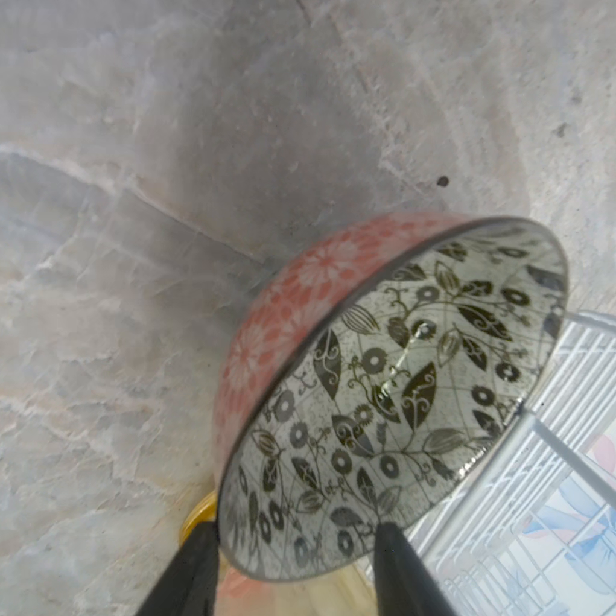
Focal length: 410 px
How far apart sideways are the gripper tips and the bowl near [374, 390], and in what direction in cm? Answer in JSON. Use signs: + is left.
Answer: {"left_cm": -3.4}
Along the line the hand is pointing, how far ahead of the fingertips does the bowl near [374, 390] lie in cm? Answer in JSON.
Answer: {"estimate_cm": 7.3}
